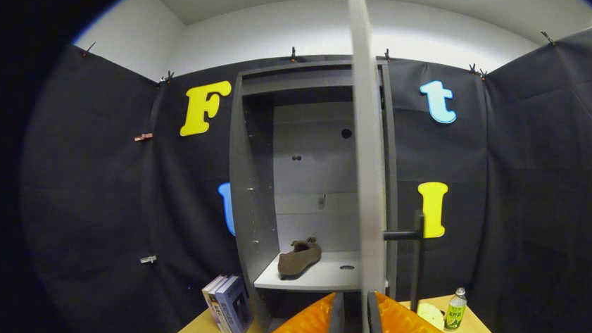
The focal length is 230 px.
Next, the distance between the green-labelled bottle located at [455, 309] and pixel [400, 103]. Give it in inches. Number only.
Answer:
12.0
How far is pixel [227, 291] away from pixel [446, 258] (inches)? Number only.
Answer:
12.0
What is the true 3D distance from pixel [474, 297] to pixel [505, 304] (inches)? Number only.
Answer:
2.5
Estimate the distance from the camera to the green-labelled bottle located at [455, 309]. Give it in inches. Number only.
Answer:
5.3
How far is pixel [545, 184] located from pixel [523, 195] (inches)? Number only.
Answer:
1.7
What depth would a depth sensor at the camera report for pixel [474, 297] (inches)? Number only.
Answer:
8.8
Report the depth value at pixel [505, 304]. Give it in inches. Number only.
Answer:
6.5
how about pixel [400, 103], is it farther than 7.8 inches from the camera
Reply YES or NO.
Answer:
YES.
